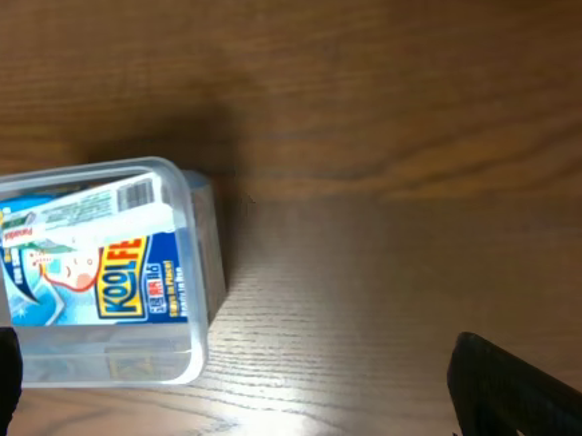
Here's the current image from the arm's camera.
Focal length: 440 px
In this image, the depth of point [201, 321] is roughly 10.1 inches.
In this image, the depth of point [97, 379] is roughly 10.7 inches.
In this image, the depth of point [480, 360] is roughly 3.6 inches.
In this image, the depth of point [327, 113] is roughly 12.3 inches.
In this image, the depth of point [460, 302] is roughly 12.7 inches.
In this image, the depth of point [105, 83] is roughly 12.8 inches.
